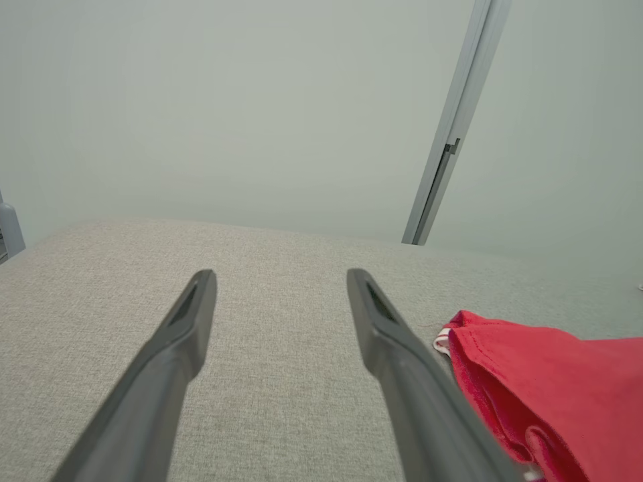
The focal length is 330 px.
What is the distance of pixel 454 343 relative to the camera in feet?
0.915

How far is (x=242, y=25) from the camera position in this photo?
1.874ft

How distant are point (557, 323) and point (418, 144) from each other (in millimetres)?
466

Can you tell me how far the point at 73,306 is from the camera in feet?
0.890

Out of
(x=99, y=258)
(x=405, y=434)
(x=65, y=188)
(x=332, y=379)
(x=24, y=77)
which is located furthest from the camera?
(x=65, y=188)

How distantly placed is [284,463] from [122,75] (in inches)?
27.03

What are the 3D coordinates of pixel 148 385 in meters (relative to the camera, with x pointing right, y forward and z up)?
(-0.034, 0.062, -0.029)

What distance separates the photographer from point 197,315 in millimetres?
80

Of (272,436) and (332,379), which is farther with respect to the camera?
(332,379)

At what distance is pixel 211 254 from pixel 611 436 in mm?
371

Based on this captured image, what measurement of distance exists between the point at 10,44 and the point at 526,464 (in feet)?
2.925

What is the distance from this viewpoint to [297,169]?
712 millimetres

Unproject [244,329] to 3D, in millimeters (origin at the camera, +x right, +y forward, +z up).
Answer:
(-66, 277, -76)

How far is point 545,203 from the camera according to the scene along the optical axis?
2.691ft

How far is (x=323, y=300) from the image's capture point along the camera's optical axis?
333mm

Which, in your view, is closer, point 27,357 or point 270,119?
point 27,357

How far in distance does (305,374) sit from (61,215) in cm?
74.9

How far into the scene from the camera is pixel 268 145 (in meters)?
0.681

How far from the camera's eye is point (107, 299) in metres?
0.285

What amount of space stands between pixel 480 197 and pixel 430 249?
38.8cm

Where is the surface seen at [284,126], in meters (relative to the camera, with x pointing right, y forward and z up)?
(-0.078, 0.667, 0.235)

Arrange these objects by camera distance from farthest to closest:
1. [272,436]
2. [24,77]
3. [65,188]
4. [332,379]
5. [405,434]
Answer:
[65,188]
[24,77]
[332,379]
[272,436]
[405,434]
